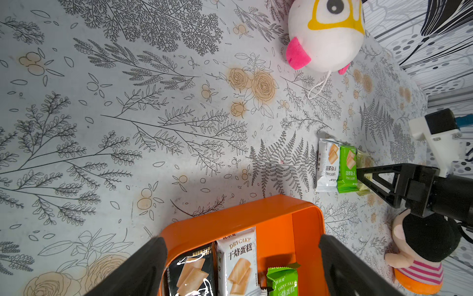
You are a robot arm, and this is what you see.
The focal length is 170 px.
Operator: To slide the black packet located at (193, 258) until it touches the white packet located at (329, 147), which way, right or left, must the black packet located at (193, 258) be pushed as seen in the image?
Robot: right
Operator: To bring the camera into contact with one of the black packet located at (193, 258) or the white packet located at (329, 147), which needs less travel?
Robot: the black packet
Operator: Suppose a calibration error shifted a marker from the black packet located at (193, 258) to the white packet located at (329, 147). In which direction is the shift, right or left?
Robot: right
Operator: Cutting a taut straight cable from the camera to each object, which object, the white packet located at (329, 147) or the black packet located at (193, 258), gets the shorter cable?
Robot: the black packet
